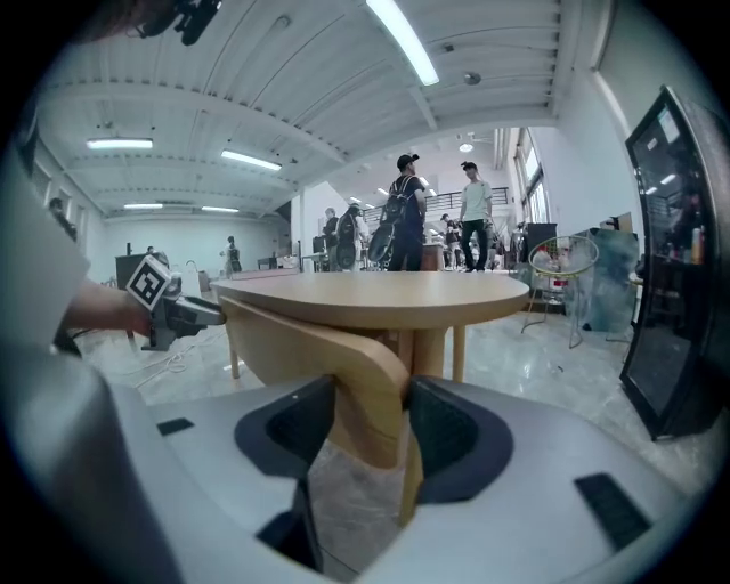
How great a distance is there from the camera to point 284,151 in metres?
2.679

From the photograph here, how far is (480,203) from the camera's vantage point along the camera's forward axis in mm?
1957

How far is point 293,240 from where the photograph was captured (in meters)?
4.726

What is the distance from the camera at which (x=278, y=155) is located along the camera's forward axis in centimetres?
279.0

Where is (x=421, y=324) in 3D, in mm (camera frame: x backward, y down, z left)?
(-108, 23, -33)

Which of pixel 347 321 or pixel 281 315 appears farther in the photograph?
pixel 281 315

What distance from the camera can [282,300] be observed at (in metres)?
0.150

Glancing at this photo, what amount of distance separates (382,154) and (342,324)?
3748 millimetres

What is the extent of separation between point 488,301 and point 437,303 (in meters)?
0.041

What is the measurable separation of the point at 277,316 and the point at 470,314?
16.5 cm

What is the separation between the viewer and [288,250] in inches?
192.86

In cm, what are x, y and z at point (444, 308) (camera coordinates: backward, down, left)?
(-10.6, 1.3, -4.8)

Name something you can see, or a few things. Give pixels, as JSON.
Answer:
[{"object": "table", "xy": [375, 295]}, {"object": "drawer", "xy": [290, 341]}, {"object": "screen", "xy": [684, 264]}]

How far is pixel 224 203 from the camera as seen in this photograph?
13.248ft

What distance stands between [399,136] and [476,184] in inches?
65.07

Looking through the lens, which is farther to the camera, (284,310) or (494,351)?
(494,351)

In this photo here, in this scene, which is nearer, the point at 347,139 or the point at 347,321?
the point at 347,321

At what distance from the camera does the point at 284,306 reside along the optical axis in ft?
0.489
